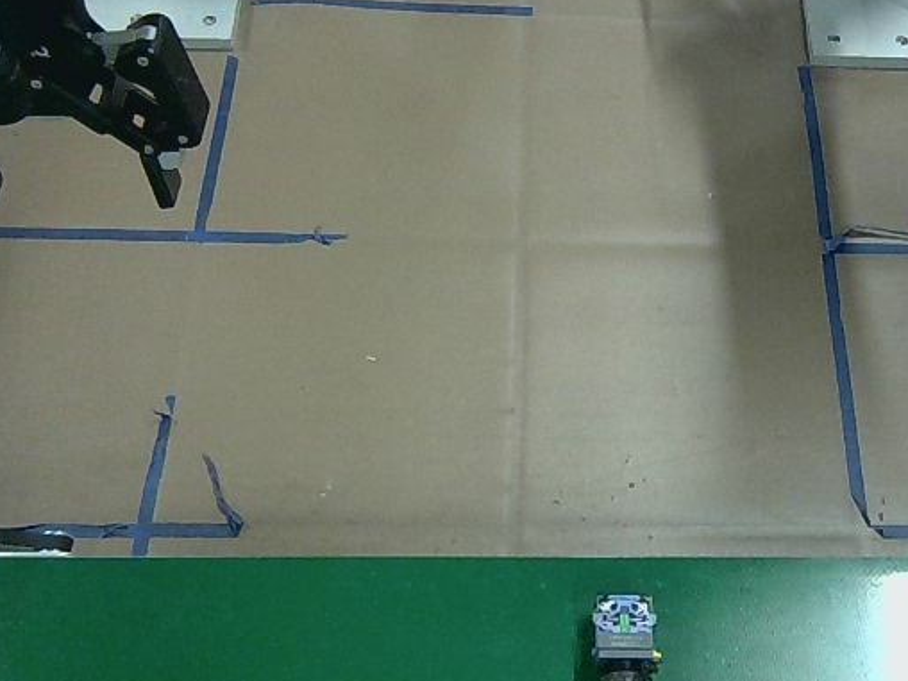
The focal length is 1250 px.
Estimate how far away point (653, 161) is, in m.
1.025
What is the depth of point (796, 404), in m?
0.913
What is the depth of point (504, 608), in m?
0.757
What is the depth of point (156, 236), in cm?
95.7
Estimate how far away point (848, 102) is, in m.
1.057
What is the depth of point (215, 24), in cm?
105.1
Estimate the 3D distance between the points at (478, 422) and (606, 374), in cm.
10.1
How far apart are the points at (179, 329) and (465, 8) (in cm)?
38.3
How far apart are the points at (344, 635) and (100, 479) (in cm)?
23.8
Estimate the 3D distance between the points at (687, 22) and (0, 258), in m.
0.591
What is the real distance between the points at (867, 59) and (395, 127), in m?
0.410
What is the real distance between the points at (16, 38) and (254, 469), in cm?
41.1
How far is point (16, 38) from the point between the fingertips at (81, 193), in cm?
13.2
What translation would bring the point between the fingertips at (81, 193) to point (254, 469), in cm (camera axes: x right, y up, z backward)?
2.2, -16.4, -23.1
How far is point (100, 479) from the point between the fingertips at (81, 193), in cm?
29.0
